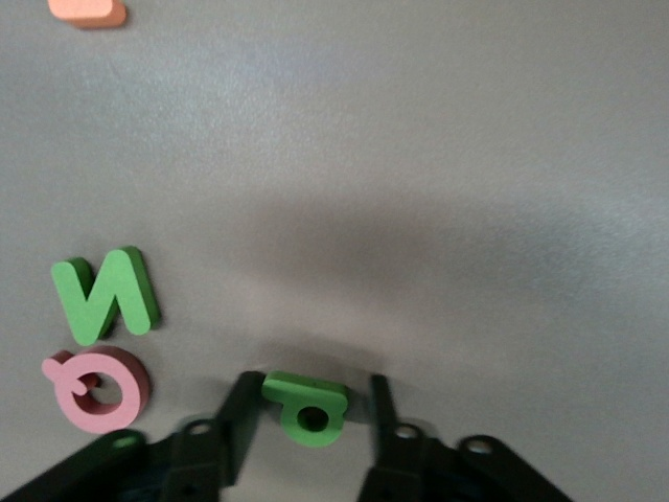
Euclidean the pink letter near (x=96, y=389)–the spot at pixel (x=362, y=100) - 15 centimetres.
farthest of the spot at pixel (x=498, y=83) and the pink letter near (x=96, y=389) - The pink letter near (x=96, y=389).
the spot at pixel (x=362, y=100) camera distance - 14 centimetres.
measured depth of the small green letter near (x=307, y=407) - 15 centimetres.
